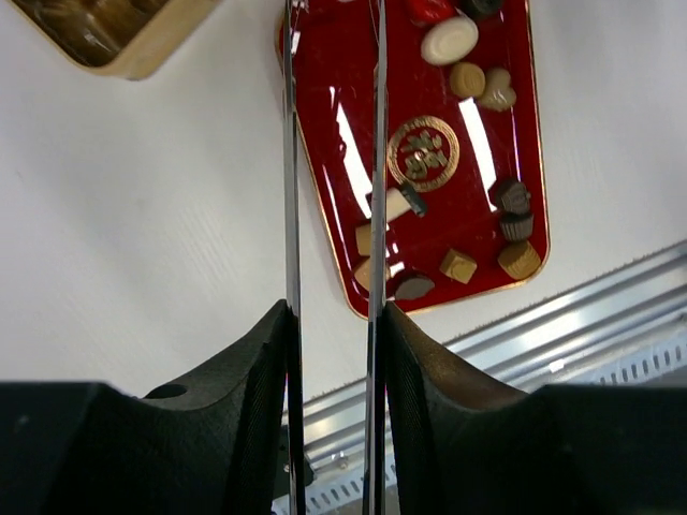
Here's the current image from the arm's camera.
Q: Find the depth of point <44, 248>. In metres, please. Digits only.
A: 0.317
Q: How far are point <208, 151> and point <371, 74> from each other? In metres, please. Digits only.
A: 0.129
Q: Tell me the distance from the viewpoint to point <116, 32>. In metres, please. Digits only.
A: 0.267
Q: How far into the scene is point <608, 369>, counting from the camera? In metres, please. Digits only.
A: 0.401
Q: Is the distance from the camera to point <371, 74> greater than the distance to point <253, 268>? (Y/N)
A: N
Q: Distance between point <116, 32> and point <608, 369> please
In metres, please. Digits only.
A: 0.491
